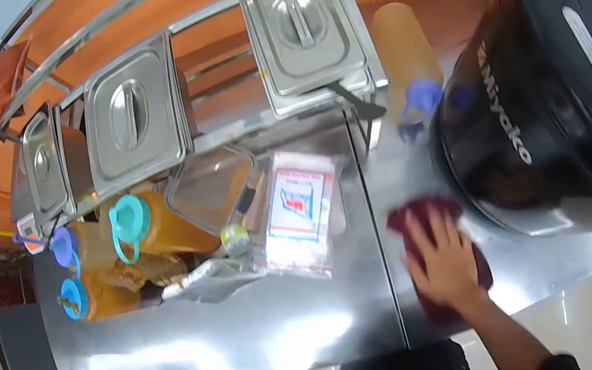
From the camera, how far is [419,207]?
18.40 inches

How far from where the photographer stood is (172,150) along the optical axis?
1.103ft

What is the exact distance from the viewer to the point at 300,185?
1.255 feet

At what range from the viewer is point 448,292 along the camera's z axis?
0.431 metres

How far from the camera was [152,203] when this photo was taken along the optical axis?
379mm

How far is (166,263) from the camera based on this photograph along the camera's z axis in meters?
0.440

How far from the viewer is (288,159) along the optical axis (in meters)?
0.401

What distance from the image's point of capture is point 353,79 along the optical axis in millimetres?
314
